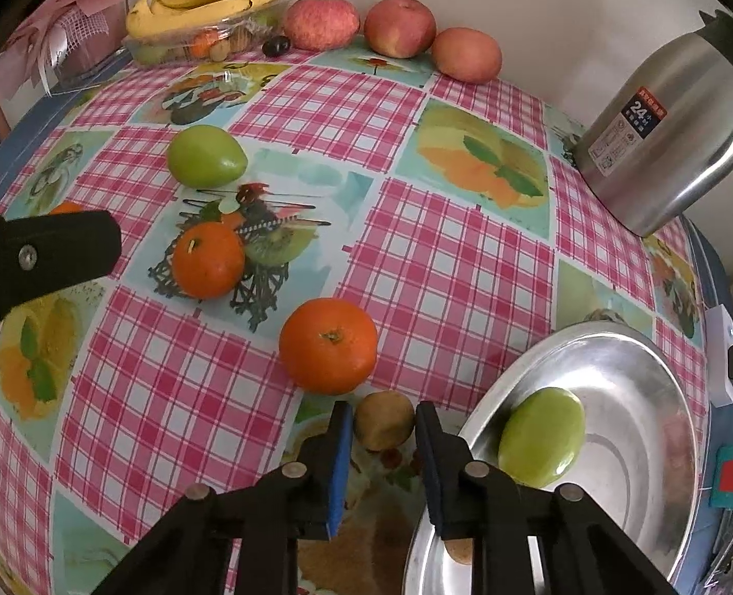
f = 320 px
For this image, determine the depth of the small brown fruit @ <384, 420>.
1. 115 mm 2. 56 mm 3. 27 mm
1
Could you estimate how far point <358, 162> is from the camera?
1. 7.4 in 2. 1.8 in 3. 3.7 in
1
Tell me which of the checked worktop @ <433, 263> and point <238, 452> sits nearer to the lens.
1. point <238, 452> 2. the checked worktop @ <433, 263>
1
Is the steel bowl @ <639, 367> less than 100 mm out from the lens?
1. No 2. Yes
1
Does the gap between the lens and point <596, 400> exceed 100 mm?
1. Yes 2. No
1
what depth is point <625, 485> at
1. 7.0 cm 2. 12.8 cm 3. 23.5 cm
2
